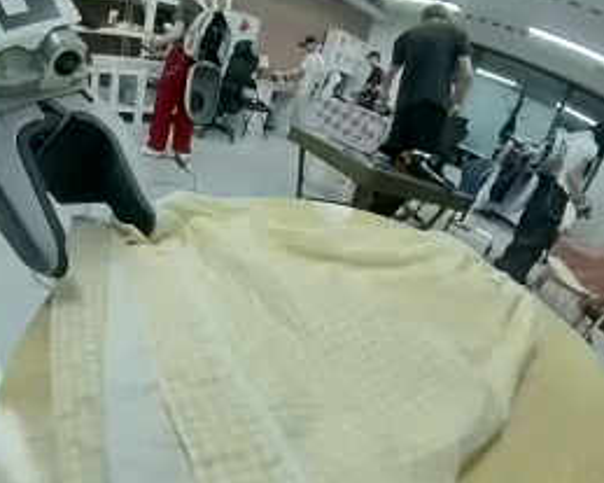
- the surface at <467, 180> z distance from camera: 11 feet
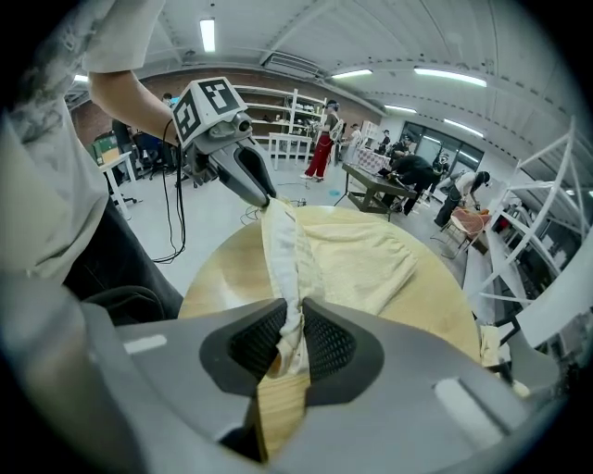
- the surface at <211, 211> z distance from camera: 5 feet
